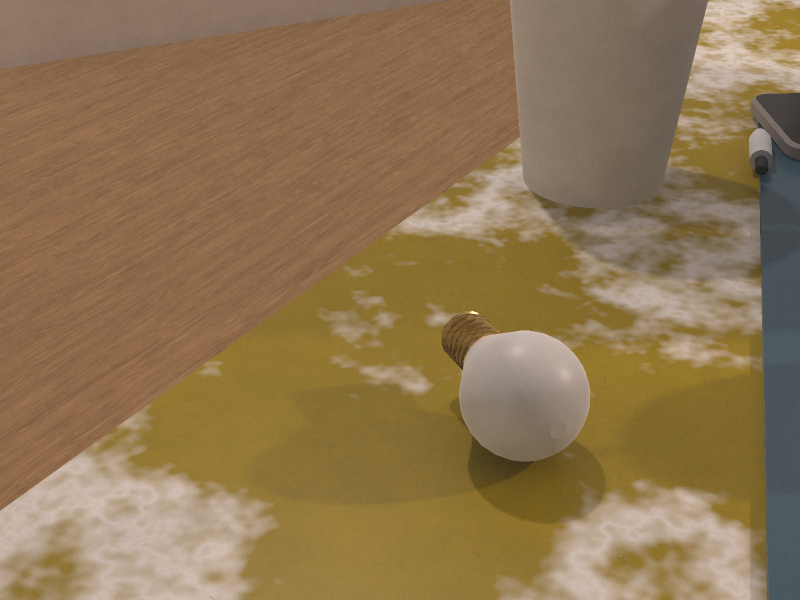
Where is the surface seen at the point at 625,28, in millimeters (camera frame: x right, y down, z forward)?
(86, -104, 458)

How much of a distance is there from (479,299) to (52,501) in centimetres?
17.2

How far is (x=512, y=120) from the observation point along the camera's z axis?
2915 millimetres

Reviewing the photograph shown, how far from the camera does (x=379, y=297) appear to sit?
0.441m

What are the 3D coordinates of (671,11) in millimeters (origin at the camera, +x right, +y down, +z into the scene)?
(104, -110, 458)

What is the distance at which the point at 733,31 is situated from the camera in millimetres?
719

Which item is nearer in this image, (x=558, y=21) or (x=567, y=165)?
(x=558, y=21)

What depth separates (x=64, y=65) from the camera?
3280 mm

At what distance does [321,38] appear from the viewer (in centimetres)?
348.2

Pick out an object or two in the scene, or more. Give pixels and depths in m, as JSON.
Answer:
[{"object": "plug", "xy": [760, 151], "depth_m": 0.528}]

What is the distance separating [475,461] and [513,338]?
0.040 m

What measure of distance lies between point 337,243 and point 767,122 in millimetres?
1806

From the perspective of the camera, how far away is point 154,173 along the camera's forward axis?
264.5 centimetres

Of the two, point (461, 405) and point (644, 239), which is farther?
point (644, 239)

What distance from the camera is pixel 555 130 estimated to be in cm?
49.2

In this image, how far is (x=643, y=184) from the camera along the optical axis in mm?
505

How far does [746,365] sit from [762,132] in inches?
7.18

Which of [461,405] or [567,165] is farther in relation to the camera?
[567,165]
